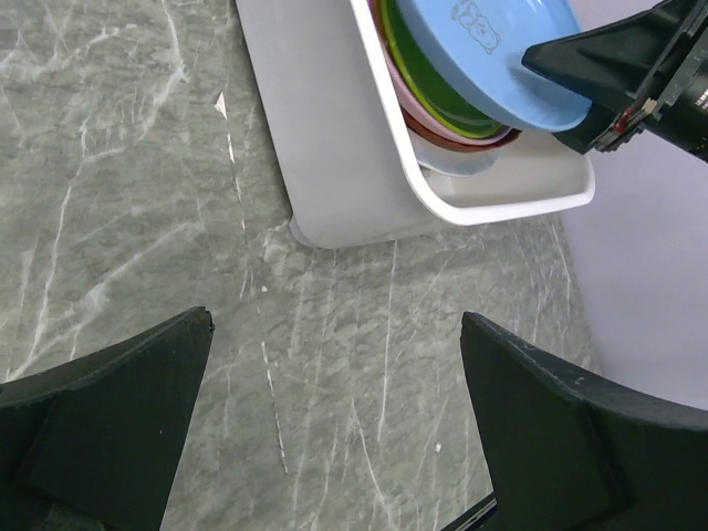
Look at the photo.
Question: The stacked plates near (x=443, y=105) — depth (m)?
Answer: approx. 0.31 meters

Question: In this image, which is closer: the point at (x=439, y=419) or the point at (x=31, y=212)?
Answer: the point at (x=31, y=212)

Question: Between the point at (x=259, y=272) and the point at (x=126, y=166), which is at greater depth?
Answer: the point at (x=259, y=272)

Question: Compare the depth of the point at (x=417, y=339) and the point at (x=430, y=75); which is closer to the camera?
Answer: the point at (x=430, y=75)

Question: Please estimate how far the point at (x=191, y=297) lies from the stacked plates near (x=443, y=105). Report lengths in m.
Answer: approx. 0.23 meters

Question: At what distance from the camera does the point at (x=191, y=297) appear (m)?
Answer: approx. 0.32 meters

